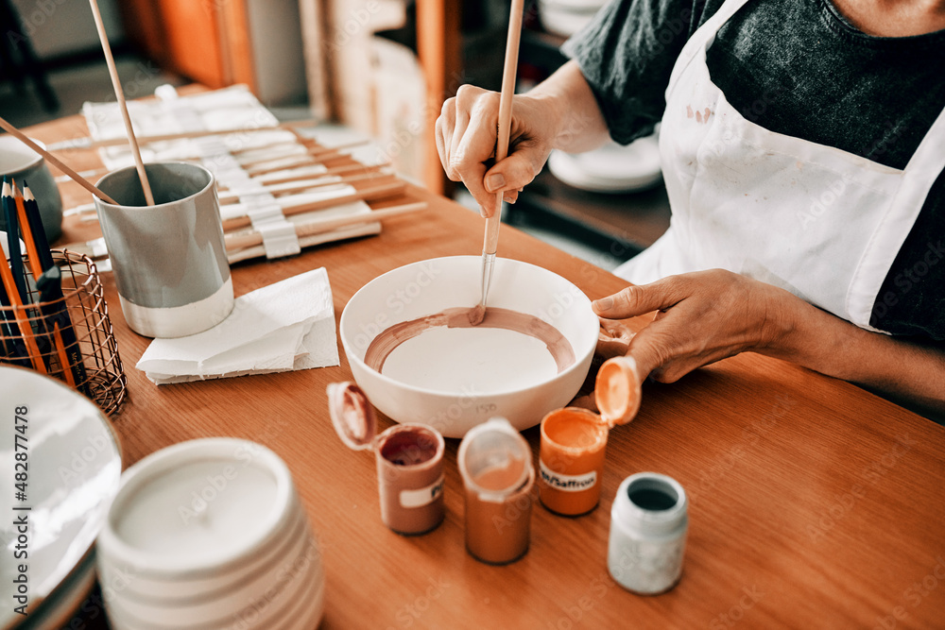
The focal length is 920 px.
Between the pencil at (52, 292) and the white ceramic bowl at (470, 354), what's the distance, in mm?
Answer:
Estimated: 245 mm.
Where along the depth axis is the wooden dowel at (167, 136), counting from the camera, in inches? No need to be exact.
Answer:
I'd say 31 in.
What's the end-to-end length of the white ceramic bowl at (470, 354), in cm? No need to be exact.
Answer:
around 16 cm
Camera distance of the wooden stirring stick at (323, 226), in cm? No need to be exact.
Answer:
Depth: 70 cm.
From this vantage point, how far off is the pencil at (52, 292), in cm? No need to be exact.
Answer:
50 cm.
